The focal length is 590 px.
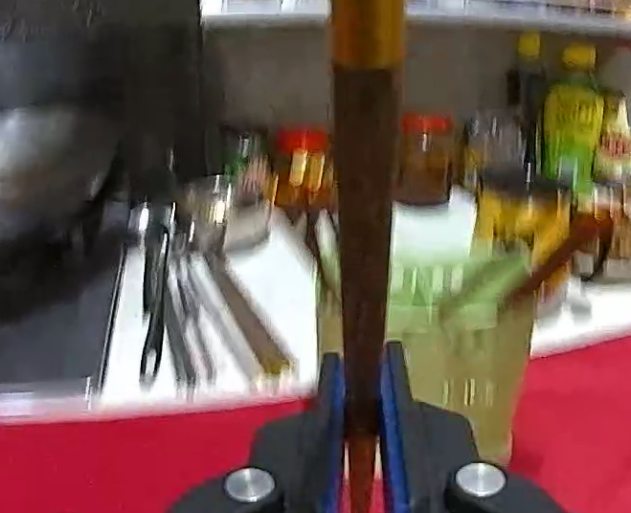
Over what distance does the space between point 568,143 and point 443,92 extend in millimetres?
215

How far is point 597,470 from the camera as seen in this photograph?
1.223ft

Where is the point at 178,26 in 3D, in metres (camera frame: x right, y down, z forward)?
(-0.186, -0.304, 0.731)

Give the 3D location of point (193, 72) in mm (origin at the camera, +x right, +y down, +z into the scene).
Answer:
(-167, -248, 763)

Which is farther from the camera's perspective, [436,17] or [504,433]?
[436,17]

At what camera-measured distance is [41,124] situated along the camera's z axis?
70.0 centimetres

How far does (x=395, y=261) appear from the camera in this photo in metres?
0.414

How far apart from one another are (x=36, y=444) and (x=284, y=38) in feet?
1.975

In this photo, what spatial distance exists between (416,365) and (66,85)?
24.73 inches

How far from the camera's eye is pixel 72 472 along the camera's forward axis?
37.9 centimetres

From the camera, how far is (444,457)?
3.46 inches

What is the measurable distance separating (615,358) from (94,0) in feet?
2.445

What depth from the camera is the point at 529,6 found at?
2.284 feet

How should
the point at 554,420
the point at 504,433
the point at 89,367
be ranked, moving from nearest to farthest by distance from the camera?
the point at 504,433 → the point at 554,420 → the point at 89,367

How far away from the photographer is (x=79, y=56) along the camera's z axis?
721mm

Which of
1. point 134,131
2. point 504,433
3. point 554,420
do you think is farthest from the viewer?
point 134,131

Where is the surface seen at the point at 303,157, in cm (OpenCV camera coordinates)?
(-1.7, -13.1, 77.6)

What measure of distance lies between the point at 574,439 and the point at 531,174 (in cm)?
27.1

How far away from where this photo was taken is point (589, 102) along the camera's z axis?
0.820 metres

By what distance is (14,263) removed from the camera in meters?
0.580

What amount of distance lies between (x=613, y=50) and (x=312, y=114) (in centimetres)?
50.3

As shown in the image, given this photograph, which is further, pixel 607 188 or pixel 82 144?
pixel 607 188

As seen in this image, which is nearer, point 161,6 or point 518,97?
point 161,6
